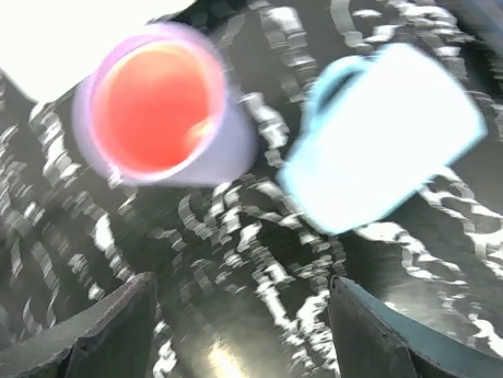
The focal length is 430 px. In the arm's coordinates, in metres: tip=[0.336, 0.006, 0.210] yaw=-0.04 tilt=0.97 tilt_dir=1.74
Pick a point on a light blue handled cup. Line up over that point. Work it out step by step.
Light blue handled cup: pixel (387, 118)
Going straight down, the gripper lands at: (315, 272)
Gap right in the image ≈ 0.055 m
Gap up in the image ≈ 0.094 m
Image right, in the arm's axes = (cos(yaw), sin(yaw)) = (cos(-0.04), sin(-0.04)) = (0.999, -0.040)
Image up, in the arm's axes = (-sin(yaw), cos(yaw)) = (0.040, 0.999)
Move = gap right × image right + gap up × image up = 0.055 × (0.999, -0.040) + 0.094 × (0.040, 0.999) = (0.059, 0.092) m
Goal = tip + move = (0.336, 0.006) + (0.059, 0.092) = (0.395, 0.098) m
Distance to move = √(0.059² + 0.092²) = 0.109 m
Lined up already (within 0.02 m)? 0.109 ≥ 0.02, so no
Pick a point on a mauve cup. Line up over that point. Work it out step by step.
Mauve cup: pixel (132, 142)
Going straight down, the gripper lands at: (315, 272)
Gap right in the image ≈ -0.101 m
Gap up in the image ≈ 0.085 m
Image right, in the arm's axes = (cos(yaw), sin(yaw)) = (cos(-0.04), sin(-0.04)) = (0.999, -0.040)
Image up, in the arm's axes = (-sin(yaw), cos(yaw)) = (0.040, 0.999)
Move = gap right × image right + gap up × image up = -0.101 × (0.999, -0.040) + 0.085 × (0.040, 0.999) = (-0.097, 0.089) m
Goal = tip + move = (0.336, 0.006) + (-0.097, 0.089) = (0.239, 0.095) m
Distance to move = √((-0.097)² + 0.089²) = 0.132 m
Lined up already (within 0.02 m)? 0.132 ≥ 0.02, so no
